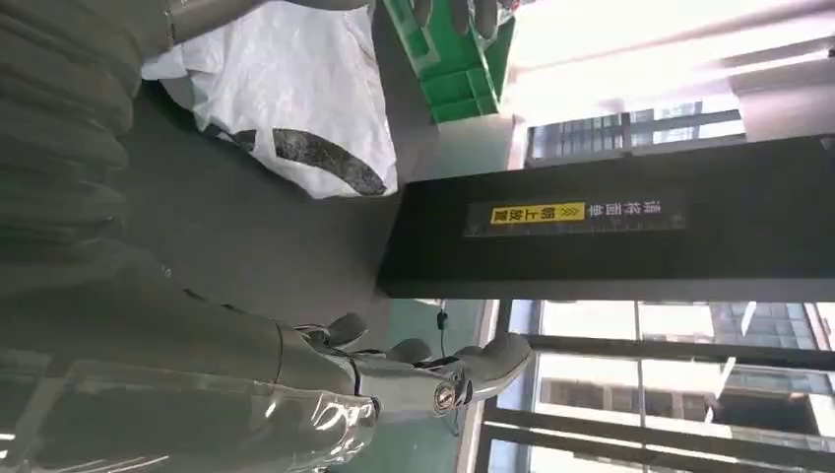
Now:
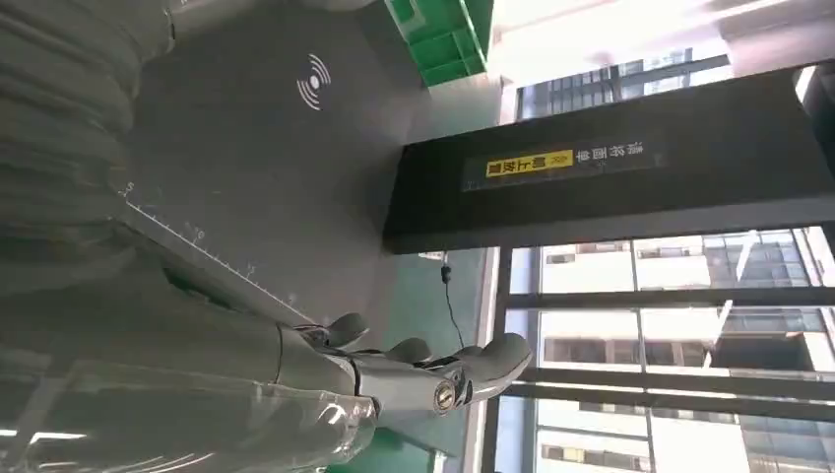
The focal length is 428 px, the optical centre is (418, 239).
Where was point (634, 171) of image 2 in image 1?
[650, 232]
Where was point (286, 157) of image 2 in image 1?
[276, 191]
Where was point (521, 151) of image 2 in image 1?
[530, 199]
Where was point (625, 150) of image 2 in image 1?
[641, 208]
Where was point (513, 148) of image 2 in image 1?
[521, 196]
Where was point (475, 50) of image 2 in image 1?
[488, 91]
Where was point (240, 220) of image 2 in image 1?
[216, 258]
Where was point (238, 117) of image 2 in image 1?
[226, 147]
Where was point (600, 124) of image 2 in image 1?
[615, 178]
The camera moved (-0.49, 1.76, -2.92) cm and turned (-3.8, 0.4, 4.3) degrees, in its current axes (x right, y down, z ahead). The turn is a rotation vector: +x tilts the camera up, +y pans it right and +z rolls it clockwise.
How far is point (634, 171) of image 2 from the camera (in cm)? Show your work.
Same point in image 1: (650, 232)
Lens distortion: small
Without the rotation = (650, 232) rotated by (3.8, -0.4, -4.3) degrees = (645, 186)
Shift in y = 186 - 171 = 15 px
Pixels from centre = 186 - 239 = -53 px
Depth = (focal length × move down - pixels from centre × move ahead) / shift = (428 × 1.76 - (-53) × (-2.92)) / 15 = (753.28 - 154.76) / 15 = 598.52 / 15 = 39.9 cm
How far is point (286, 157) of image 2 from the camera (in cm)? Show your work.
Same point in image 1: (276, 191)
Lens distortion: small
Without the rotation = (276, 191) rotated by (3.8, -0.4, -4.3) degrees = (267, 173)
Shift in x = 267 - 286 = -19 px
Pixels from centre = 267 - 418 = -151 px
Depth = (focal length × move right - pixels from centre × move ahead) / shift = (428 × (-0.49) - (-151) × (-2.92)) / (-19) = (-209.72 - 440.92) / (-19) = -650.64 / (-19) = 34.2 cm
